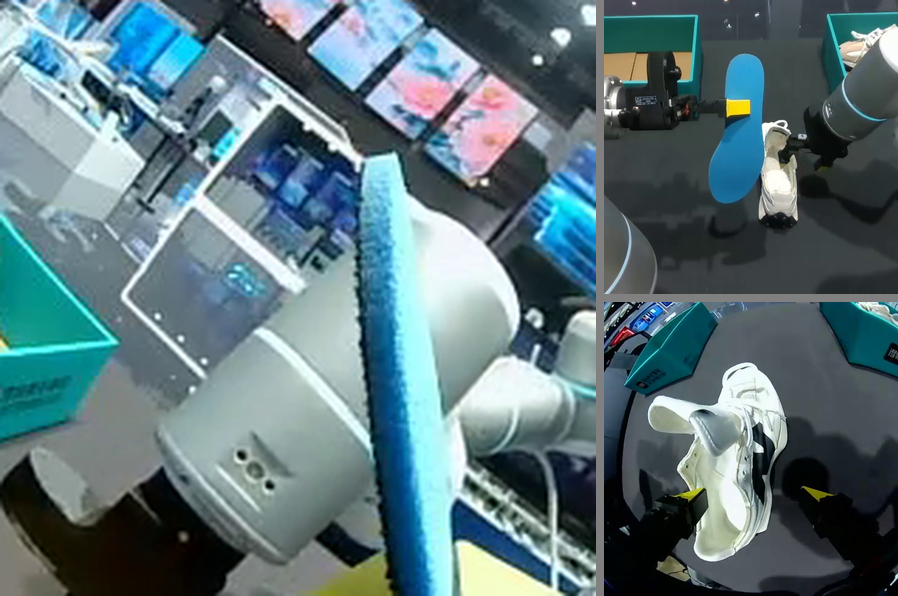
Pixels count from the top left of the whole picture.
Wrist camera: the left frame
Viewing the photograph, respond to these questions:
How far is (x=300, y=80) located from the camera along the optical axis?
22.061 feet

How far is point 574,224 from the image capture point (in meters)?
2.123

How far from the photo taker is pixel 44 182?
4.505 metres

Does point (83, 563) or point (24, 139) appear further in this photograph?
point (24, 139)

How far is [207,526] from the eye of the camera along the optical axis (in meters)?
0.256

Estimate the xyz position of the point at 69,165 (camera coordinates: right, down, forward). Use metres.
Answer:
(-2.015, -1.117, 4.812)

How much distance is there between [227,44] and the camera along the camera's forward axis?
261.19 inches

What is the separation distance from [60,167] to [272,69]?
119.26 inches

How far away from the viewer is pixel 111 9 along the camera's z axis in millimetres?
5525

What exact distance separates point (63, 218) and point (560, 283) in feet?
12.252

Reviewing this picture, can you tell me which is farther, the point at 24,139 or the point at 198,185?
the point at 198,185

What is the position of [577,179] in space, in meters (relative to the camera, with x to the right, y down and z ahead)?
(1.060, -0.477, 2.105)

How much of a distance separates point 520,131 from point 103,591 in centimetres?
692.4

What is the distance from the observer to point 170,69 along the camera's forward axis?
639.2 centimetres

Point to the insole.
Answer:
[402, 558]

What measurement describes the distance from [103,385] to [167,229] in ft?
16.752

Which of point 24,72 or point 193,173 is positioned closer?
point 24,72

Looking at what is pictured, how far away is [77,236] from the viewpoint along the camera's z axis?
4551 millimetres
